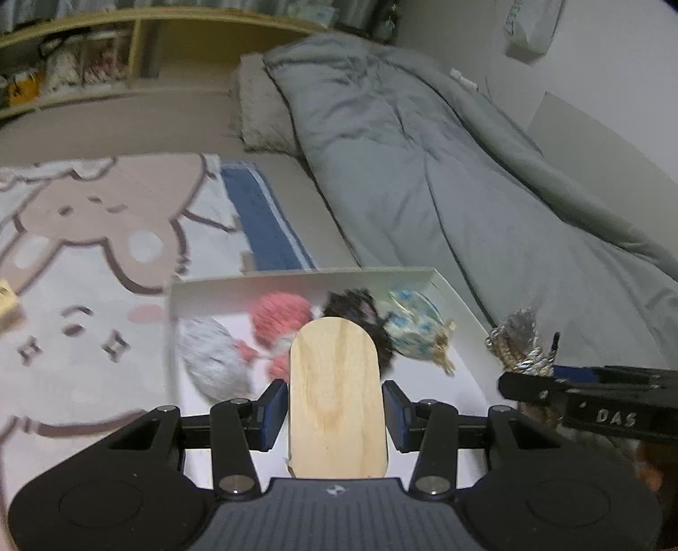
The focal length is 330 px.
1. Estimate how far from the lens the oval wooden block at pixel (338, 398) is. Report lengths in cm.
roughly 13.4 cm
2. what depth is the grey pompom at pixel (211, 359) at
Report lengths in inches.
roughly 9.4 in
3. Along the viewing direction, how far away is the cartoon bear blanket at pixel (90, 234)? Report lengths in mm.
roughly 346 mm
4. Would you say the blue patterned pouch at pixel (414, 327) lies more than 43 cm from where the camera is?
nope
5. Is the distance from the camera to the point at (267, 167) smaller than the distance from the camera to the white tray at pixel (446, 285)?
nope
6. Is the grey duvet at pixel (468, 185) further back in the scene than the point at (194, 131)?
nope
